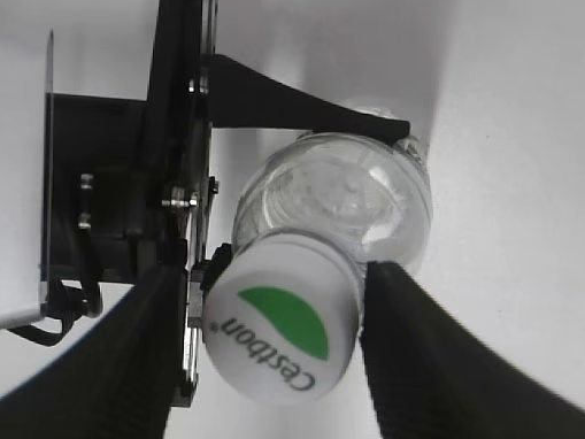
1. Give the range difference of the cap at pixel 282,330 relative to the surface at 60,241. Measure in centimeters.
-6.6
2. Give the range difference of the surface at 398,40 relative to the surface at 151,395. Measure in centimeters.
16.6
